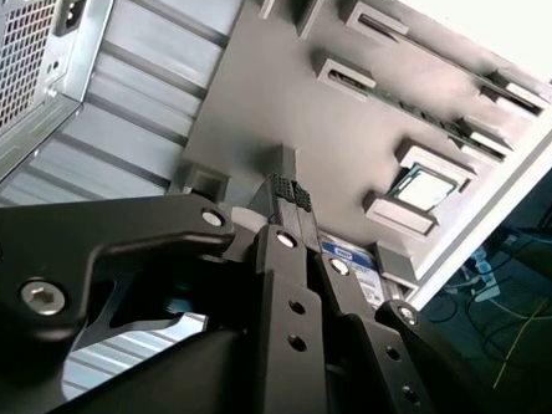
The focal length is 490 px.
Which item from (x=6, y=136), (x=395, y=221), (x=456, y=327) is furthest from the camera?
(x=456, y=327)

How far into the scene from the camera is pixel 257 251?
115 mm

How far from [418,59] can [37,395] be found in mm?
326

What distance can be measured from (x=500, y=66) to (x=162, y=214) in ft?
1.018

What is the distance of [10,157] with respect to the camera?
259 millimetres

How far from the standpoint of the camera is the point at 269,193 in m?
0.158

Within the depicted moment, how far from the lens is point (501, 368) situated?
64.82 inches

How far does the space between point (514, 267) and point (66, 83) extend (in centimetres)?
137.9

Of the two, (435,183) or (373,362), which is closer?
(373,362)

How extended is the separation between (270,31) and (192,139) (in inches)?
3.76

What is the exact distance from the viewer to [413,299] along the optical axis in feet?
1.465

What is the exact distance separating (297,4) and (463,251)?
0.246 meters

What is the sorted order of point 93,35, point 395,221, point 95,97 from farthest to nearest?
point 395,221 > point 95,97 > point 93,35

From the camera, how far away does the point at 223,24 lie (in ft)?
1.094

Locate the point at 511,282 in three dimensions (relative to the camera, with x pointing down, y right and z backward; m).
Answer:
(0.222, 0.686, -1.450)

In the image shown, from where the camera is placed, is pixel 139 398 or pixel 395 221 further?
pixel 395 221

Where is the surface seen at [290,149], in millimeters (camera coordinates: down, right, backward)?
(-42, 10, -367)

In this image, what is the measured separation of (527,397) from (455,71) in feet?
5.744

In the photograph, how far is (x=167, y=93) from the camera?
0.357m

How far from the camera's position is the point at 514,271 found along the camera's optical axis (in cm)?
142.5

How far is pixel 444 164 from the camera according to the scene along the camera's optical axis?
36.4cm

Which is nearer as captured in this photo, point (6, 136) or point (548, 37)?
point (6, 136)

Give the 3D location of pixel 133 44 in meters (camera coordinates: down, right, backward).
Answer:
(-0.112, -0.098, -0.340)
